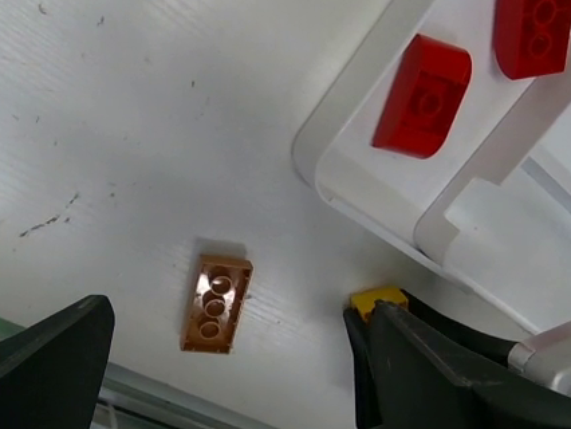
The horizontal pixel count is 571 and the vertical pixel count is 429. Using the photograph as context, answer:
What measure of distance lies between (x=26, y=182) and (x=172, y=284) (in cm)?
10.0

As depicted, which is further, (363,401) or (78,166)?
(363,401)

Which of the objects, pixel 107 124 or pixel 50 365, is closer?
pixel 50 365

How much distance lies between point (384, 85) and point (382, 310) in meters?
0.192

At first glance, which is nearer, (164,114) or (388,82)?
(164,114)

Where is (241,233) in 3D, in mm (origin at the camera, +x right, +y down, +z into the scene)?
(-26, 12, 311)

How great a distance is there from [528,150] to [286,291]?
0.529 ft

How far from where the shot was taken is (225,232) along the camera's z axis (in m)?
0.308

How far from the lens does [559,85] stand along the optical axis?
0.304 metres

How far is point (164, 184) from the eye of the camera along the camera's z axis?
11.30 inches

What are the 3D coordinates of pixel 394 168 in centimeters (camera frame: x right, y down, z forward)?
(6.5, -2.7, 32.0)

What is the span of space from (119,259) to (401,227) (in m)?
0.174

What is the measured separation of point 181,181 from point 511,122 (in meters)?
0.195

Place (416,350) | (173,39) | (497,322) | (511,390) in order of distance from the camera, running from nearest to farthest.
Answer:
1. (511,390)
2. (416,350)
3. (173,39)
4. (497,322)

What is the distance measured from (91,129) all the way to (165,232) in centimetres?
6.9

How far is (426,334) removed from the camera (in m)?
0.112

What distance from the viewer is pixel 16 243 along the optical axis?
0.910 ft

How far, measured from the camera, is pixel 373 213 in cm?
32.9

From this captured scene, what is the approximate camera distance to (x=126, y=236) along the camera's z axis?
29.3 centimetres

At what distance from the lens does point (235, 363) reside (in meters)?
0.348

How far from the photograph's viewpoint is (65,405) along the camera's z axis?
109 mm

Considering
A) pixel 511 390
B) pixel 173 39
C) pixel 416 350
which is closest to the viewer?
pixel 511 390

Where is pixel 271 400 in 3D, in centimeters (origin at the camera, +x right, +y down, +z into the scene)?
(-1.0, 13.3, 36.9)
